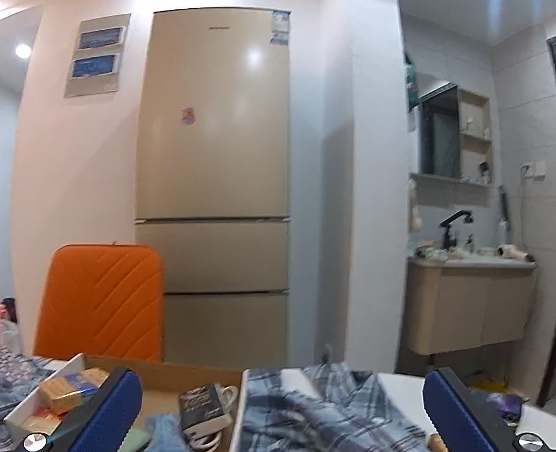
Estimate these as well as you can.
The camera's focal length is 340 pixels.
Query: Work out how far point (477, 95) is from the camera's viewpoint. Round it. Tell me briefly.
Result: Maybe 6 feet.
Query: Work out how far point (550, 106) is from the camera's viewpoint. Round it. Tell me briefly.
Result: Maybe 5 feet.
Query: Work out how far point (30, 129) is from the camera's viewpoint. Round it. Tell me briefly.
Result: Maybe 5 feet.
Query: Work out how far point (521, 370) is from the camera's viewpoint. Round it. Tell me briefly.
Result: Maybe 5 feet.
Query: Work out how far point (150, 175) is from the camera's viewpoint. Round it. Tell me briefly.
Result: Maybe 3 feet.
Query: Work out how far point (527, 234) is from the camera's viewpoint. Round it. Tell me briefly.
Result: Maybe 5 feet.
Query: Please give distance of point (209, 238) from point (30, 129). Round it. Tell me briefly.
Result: Just about 4 feet.
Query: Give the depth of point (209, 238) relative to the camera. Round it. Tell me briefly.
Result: 4 feet.
